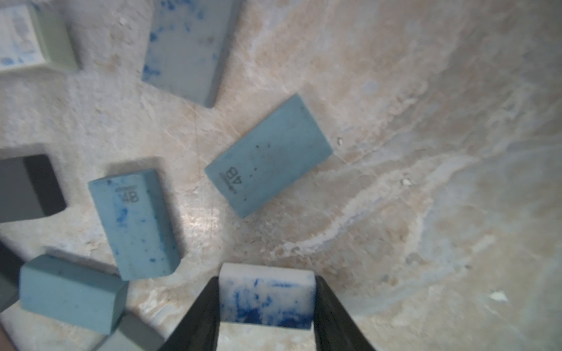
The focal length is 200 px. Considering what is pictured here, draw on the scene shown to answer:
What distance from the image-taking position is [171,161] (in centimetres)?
8.6

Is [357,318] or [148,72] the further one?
[357,318]

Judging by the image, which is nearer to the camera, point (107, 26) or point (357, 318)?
point (107, 26)

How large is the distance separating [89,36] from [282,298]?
12.5cm

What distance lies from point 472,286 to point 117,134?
0.176 m

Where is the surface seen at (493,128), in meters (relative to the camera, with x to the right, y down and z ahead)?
(0.090, -0.018, 0.079)

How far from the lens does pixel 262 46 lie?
75 millimetres

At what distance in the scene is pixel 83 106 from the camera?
82 millimetres

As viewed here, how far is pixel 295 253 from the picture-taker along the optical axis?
0.094 meters

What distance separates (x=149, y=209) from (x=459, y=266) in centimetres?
14.2

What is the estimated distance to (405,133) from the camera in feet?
0.263

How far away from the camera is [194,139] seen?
0.084 metres

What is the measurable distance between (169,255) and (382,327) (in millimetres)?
112

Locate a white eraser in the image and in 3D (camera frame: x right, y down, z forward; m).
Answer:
[267,299], at (0.000, 0.050, 0.086)

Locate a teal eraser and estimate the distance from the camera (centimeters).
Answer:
(267, 155), 7.5 centimeters

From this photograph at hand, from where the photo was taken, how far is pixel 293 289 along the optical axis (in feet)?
0.280

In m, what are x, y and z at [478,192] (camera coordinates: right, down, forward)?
(0.090, 0.007, 0.085)

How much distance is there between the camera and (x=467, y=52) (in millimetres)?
73
